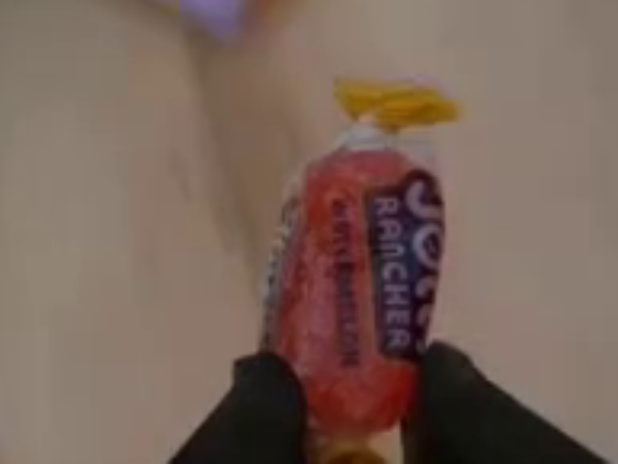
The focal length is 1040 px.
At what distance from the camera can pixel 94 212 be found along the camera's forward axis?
23.4cm

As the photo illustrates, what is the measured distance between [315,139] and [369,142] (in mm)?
132

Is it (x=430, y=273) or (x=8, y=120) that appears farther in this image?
(x=8, y=120)

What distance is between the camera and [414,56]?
249 mm

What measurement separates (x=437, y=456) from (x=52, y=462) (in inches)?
5.23

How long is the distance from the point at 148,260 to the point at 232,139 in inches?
1.44

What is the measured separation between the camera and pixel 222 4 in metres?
0.258

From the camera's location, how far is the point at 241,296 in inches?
8.51

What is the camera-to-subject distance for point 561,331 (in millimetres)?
202

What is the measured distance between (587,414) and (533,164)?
58 millimetres

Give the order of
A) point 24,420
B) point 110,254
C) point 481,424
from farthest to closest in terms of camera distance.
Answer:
point 110,254, point 24,420, point 481,424

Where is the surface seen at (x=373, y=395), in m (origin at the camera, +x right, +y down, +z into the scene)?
(0.006, 0.015, 0.099)

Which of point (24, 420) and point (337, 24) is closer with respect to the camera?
point (24, 420)

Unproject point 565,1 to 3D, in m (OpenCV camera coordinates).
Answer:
(0.061, -0.055, 0.251)

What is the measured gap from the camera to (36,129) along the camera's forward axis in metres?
0.252

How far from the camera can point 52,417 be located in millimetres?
205

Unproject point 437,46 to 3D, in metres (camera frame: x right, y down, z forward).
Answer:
(0.030, -0.044, 0.249)

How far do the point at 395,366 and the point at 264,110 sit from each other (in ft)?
0.499

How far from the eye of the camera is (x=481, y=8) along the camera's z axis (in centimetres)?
25.5

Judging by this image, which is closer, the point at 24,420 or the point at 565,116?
the point at 24,420

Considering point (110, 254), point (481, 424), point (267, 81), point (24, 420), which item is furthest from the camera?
point (267, 81)

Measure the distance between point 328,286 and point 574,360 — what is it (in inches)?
4.36

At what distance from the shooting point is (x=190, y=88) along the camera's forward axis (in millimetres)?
253
